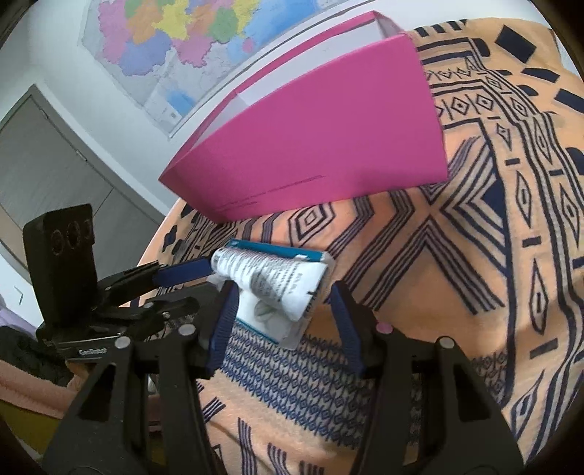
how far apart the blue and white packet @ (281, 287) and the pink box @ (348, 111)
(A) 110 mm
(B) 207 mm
A
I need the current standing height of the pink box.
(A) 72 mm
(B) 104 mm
B
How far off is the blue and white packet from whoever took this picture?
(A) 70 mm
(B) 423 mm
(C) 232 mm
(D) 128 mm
D
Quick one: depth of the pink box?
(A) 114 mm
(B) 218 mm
A
